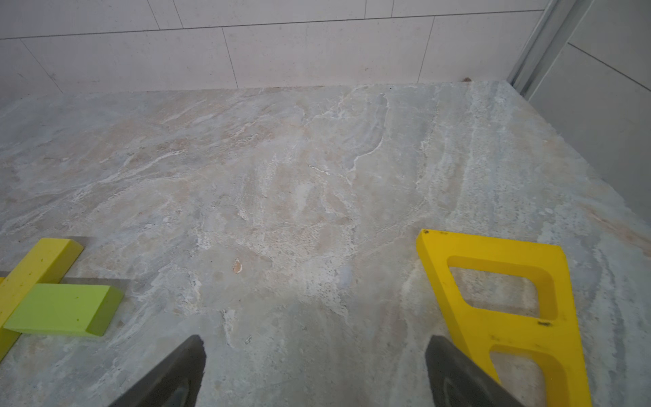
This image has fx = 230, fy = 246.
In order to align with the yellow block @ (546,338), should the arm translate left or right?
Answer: Right.
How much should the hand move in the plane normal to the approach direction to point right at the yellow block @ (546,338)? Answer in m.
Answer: Right: 0.140 m and down: 0.036 m.
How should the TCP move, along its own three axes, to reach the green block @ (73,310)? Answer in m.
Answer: Left: 0.174 m, down: 0.041 m and forward: 0.053 m.
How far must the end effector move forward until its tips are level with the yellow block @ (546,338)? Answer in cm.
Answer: 3.1 cm.
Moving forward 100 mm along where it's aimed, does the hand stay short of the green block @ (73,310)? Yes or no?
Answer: No.
